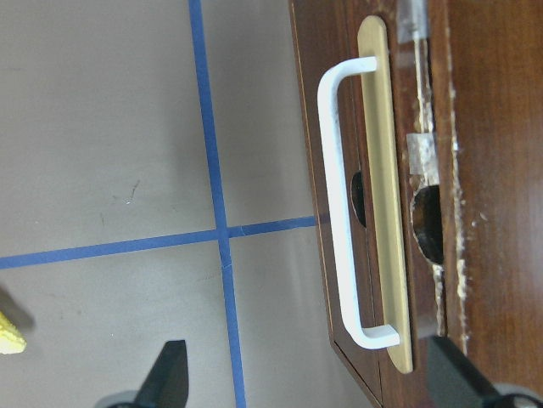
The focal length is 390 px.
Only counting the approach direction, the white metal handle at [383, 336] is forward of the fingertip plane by 6.8 cm.
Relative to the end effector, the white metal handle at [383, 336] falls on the right.
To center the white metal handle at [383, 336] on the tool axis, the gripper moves 5.1 cm right and 2.7 cm down.
